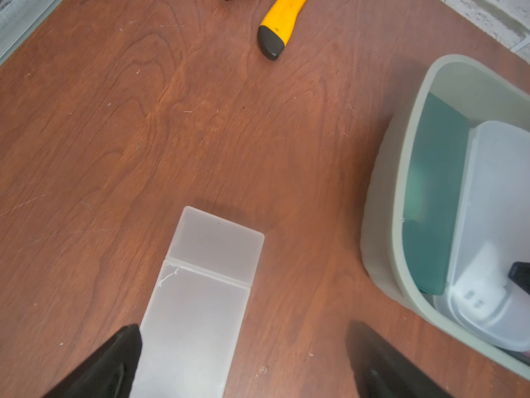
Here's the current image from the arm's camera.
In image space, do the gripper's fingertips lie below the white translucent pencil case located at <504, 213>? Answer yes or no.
yes
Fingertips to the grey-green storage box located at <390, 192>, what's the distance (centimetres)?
15.9 cm
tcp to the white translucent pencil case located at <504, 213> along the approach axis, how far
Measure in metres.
0.154 m
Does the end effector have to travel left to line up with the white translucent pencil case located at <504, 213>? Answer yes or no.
no
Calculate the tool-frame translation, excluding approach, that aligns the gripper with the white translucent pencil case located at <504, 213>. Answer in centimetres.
28.8 cm to the right, 3.3 cm down
